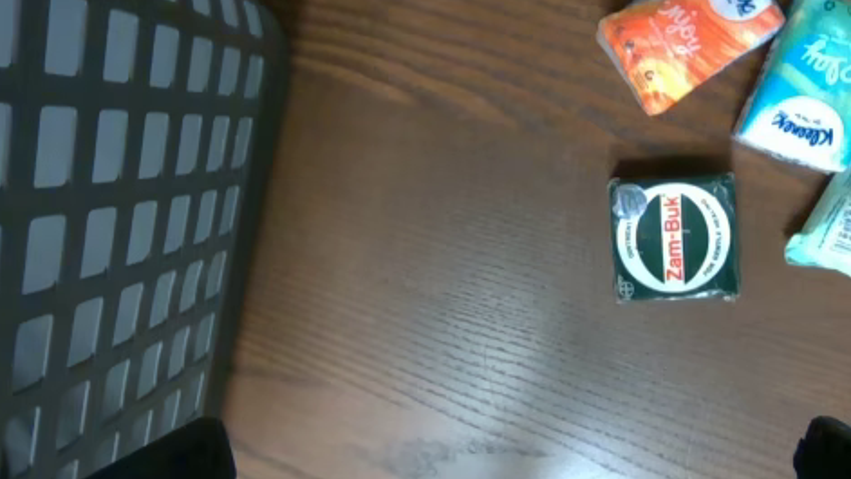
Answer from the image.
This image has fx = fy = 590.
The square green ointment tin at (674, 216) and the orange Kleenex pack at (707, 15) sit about 4 inches from each other.
